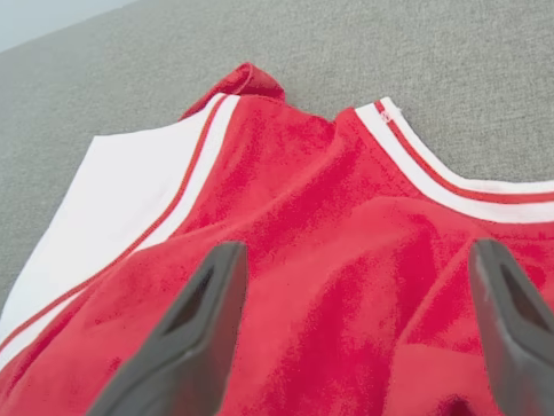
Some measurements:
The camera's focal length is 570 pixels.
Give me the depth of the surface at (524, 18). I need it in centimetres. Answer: The range from the camera to the surface at (524, 18) is 25 cm.
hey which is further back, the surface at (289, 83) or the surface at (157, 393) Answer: In this photo, of the surface at (289, 83) and the surface at (157, 393), the more distant one is the surface at (289, 83).
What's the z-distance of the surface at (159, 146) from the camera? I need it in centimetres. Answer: The camera is separated from the surface at (159, 146) by 29 cm.
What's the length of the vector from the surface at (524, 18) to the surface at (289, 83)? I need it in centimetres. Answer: The distance separating the surface at (524, 18) and the surface at (289, 83) is roughly 12 cm.
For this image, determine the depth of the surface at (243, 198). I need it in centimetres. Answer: From the viewpoint of this photo, the surface at (243, 198) is 24 cm away.
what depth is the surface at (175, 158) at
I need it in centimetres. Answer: Looking through the camera, the surface at (175, 158) is about 27 cm away.
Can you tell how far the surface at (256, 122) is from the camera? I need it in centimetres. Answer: From the viewpoint of this photo, the surface at (256, 122) is 25 cm away.
